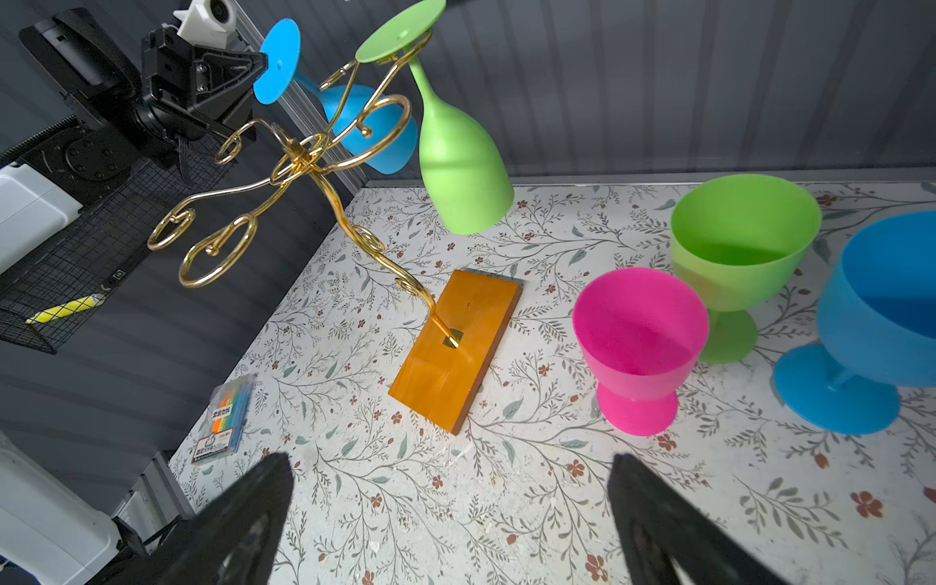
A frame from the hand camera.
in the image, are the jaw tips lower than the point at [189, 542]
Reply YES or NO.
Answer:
NO
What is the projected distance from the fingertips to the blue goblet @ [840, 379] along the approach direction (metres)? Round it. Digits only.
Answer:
0.15
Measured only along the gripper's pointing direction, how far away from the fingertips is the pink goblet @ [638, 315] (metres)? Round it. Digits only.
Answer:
0.18
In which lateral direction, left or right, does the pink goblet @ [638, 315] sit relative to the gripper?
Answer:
right
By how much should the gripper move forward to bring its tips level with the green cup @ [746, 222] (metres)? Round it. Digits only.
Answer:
0.20
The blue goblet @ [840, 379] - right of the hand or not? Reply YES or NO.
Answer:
YES
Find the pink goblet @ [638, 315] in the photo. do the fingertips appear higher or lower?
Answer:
lower
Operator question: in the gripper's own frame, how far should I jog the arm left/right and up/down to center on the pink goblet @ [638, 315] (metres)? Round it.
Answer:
0.16 to the right; 0.06 down
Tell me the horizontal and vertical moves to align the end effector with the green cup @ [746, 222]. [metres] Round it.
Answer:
0.25 to the right; 0.01 up
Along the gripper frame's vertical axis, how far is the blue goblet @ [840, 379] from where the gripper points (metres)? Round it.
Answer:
0.11 down
